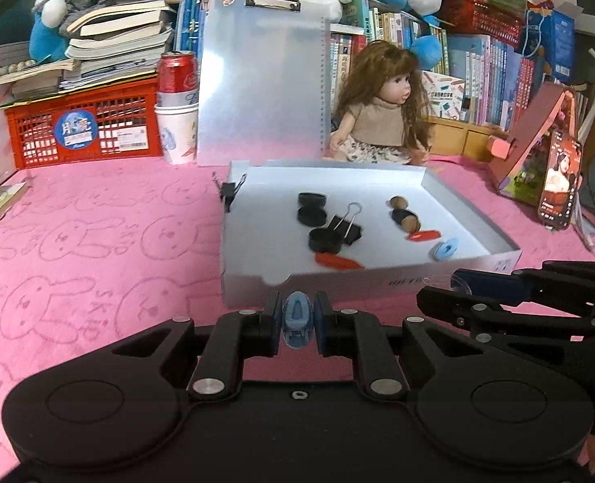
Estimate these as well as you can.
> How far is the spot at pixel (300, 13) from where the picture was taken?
423 mm
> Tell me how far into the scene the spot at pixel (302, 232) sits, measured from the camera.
311 mm
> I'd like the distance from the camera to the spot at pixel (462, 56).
504 mm
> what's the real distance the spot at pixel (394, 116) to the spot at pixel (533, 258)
322 mm
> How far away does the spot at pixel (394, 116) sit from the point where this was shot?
470 mm
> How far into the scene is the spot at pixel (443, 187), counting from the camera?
396 mm
